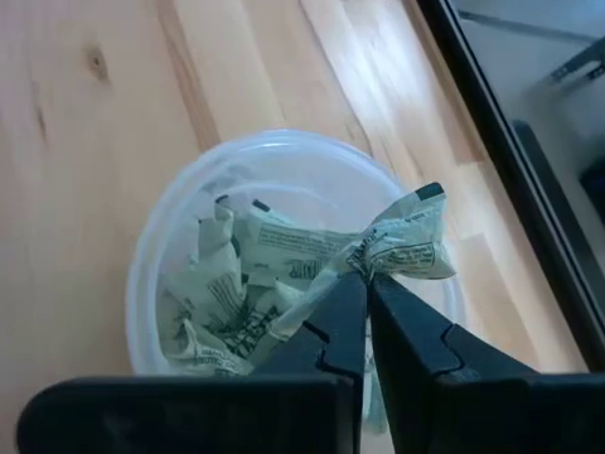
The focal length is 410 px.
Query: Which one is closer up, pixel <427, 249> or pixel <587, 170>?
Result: Pixel <427, 249>.
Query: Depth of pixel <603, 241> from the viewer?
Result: Around 208.1 cm.
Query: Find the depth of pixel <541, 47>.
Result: Around 256.7 cm.
